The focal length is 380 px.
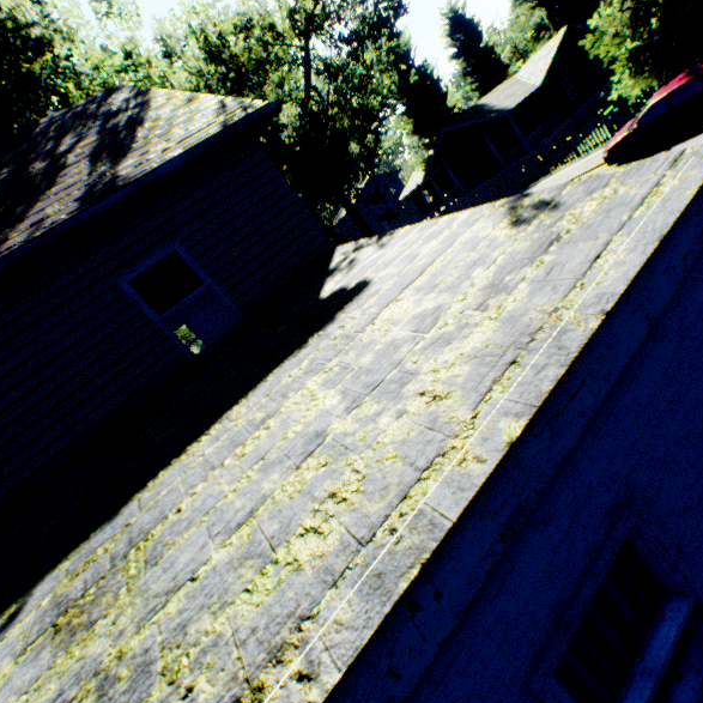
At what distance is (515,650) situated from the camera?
163 cm

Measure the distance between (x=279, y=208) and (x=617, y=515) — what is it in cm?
611

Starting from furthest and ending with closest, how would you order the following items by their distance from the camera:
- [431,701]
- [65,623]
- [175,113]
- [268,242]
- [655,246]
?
[175,113] → [268,242] → [65,623] → [655,246] → [431,701]

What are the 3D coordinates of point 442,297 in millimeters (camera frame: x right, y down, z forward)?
(671, -400, 2798)

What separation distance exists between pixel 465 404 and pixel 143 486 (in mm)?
2758

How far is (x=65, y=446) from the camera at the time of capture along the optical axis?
5.19 metres

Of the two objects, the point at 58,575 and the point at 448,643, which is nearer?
the point at 448,643

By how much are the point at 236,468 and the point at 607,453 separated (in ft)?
7.01

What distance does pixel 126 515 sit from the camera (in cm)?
292

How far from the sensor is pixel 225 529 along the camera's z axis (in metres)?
2.07

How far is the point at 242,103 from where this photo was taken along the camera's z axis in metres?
6.48

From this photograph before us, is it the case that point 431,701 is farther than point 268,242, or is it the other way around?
point 268,242

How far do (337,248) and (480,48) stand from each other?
50129 millimetres

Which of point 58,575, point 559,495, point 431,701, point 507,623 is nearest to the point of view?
point 431,701

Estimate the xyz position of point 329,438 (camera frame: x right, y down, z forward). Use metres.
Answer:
(-0.12, 0.49, 2.19)

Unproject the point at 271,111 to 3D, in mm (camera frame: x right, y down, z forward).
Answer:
(-1275, -3826, 6036)

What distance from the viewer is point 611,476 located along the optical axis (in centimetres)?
191

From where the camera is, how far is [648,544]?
2.01 metres

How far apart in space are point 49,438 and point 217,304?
10.9m

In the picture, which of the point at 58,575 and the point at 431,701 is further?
the point at 58,575

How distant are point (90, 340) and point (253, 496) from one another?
4502mm

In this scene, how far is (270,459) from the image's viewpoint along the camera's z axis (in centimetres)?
238

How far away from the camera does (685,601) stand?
2090 millimetres
